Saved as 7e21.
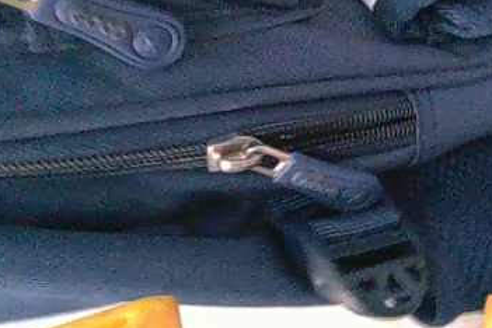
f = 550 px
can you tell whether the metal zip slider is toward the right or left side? left
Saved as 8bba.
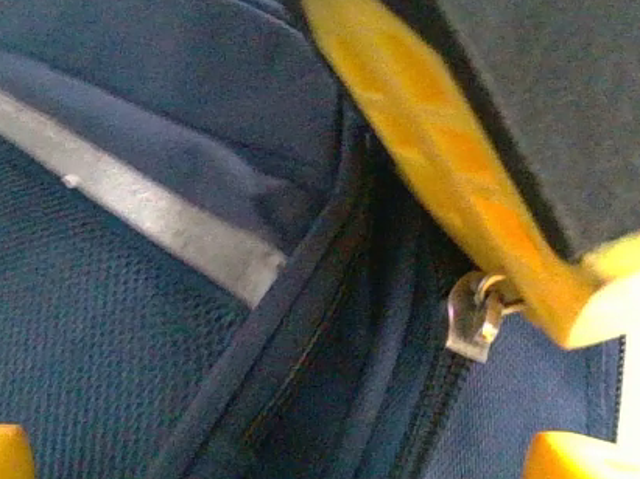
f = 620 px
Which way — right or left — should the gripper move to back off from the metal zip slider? left
